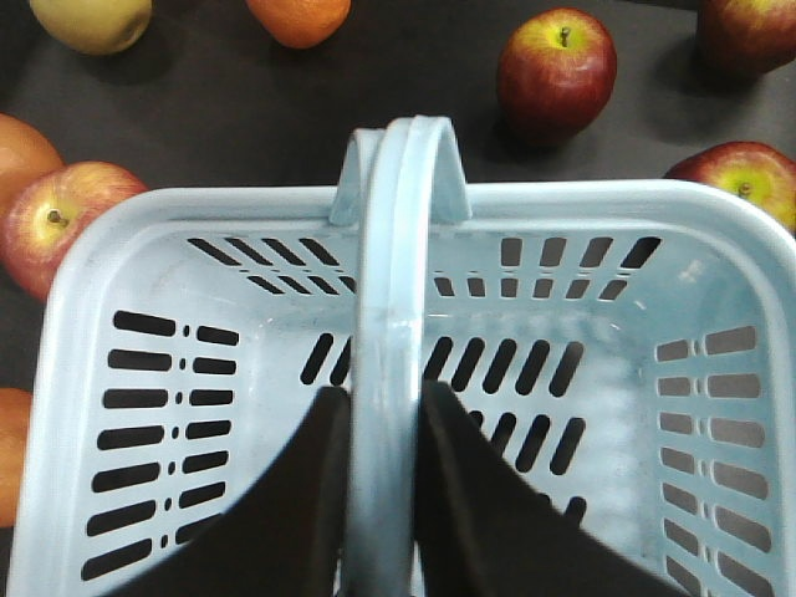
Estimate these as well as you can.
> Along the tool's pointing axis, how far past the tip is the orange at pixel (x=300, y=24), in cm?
36.9 centimetres.
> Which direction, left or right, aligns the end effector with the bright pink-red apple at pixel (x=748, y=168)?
Right.
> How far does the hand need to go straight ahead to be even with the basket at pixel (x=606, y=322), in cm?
18.8 centimetres.
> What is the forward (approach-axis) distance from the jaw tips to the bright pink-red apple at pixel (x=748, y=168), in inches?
8.6 inches.
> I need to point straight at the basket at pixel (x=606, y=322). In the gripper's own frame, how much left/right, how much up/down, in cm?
Right: 11.8 centimetres / down: 7.3 centimetres.
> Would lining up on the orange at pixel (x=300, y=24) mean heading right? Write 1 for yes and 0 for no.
0
